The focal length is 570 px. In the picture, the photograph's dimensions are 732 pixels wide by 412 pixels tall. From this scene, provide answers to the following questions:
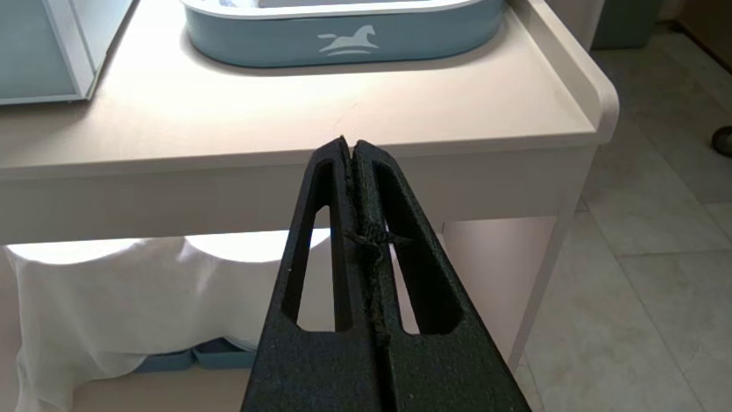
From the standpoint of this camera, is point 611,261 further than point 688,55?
No

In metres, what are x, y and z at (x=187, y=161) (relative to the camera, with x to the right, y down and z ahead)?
(-0.146, -0.036, 0.449)

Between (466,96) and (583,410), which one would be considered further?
(583,410)

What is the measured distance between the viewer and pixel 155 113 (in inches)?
19.18

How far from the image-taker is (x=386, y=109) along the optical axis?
49.4 centimetres

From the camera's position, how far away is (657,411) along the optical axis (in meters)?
1.285

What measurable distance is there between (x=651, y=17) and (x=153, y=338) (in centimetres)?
223.1

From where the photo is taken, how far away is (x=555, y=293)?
145.2 centimetres

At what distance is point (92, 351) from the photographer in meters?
0.770

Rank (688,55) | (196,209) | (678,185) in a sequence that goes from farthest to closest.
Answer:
1. (688,55)
2. (678,185)
3. (196,209)

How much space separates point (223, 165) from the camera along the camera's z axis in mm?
455

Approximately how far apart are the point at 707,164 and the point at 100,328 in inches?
68.60

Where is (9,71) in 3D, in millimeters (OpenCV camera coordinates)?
(-307, -116, 453)

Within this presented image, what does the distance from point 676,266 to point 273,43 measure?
1.363 metres

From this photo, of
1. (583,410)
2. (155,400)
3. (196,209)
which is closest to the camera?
(196,209)

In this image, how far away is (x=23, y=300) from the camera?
0.710 metres

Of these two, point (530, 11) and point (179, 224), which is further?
point (530, 11)

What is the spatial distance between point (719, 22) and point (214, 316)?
2.240 metres

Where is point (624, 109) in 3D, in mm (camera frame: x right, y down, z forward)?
(832, -318, 1941)

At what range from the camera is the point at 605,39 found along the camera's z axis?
2299mm

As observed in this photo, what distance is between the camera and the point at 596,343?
138.0 centimetres

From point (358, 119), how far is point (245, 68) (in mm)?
140

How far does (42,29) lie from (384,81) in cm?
29.6
